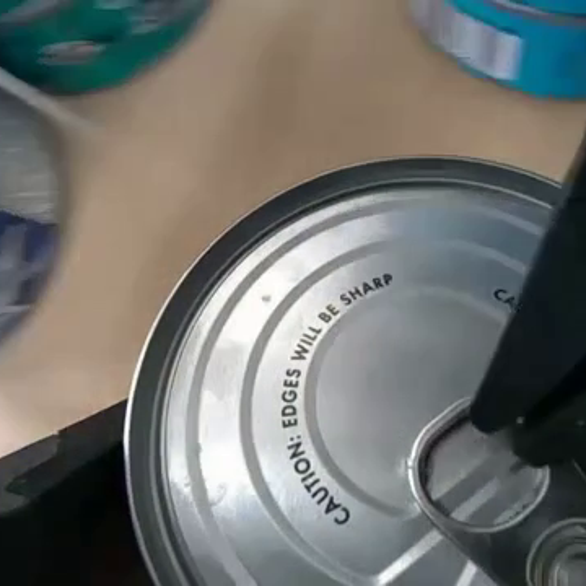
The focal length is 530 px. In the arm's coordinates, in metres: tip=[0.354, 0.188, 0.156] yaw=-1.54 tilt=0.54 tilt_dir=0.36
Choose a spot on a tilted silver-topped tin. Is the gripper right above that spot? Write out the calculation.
Tilted silver-topped tin: pixel (383, 391)
Going straight down, the gripper lands at: (419, 390)
Gap right in the image ≈ -0.002 m
Gap up in the image ≈ 0.000 m
Image right, in the arm's axes = (cos(yaw), sin(yaw)) = (cos(-1.54), sin(-1.54)) = (0.031, -1.000)
Image up, in the arm's axes = (-sin(yaw), cos(yaw)) = (1.000, 0.031)
Move = gap right × image right + gap up × image up = -0.002 × (0.031, -1.000) + 0.000 × (1.000, 0.031) = (0.000, 0.002) m
New position = tip + move = (0.354, 0.188) + (0.000, 0.002) = (0.354, 0.190) m
Distance to move = √(0.000² + 0.002²) = 0.002 m
Lined up (within 0.02 m)? 0.002 < 0.02, so yes
